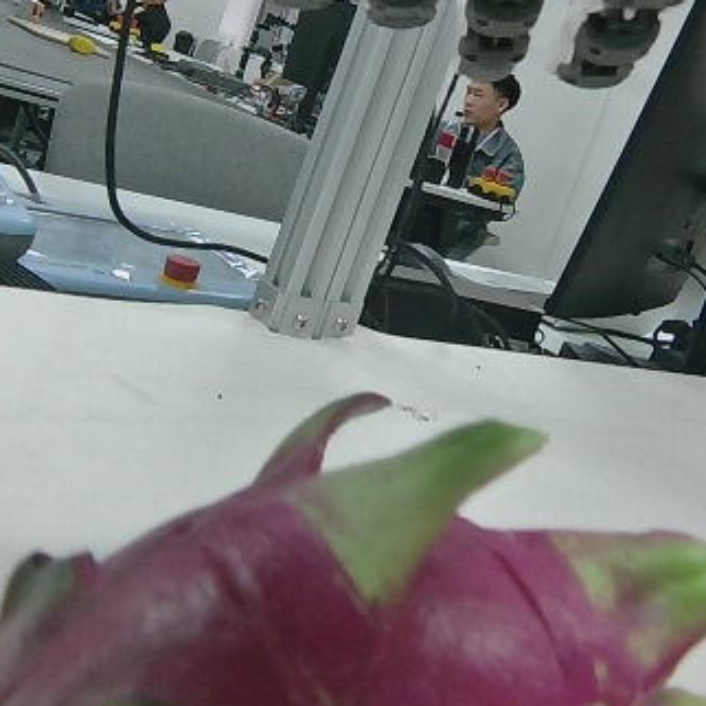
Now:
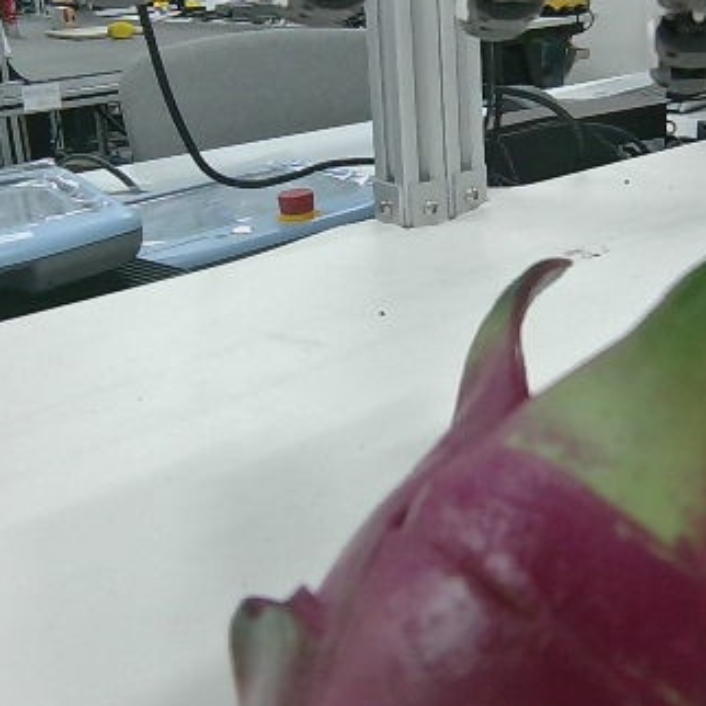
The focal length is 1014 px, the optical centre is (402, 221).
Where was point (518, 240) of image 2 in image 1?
[363, 379]
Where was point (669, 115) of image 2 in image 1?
[542, 325]
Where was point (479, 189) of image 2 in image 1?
[348, 322]
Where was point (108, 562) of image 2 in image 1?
out of view
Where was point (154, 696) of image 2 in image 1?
out of view
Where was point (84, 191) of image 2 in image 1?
out of view
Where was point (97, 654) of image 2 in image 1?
out of view
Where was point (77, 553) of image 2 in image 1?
out of view
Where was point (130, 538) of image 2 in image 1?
out of view
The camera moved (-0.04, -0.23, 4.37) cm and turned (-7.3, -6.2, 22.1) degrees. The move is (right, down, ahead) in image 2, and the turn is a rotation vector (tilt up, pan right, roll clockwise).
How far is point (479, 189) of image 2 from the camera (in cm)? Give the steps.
In image 1: (348, 322)
Lens distortion: small
Without the rotation = (348, 322) rotated by (7.3, 6.2, -22.1) degrees = (473, 187)
Disparity in x = 473 − 479 = -6 px, too small to triangulate
Estimated depth ≈ 60.1 cm
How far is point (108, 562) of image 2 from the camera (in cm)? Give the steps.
In image 1: out of view, so can't triangulate
Estimated depth ≈ 28.0 cm
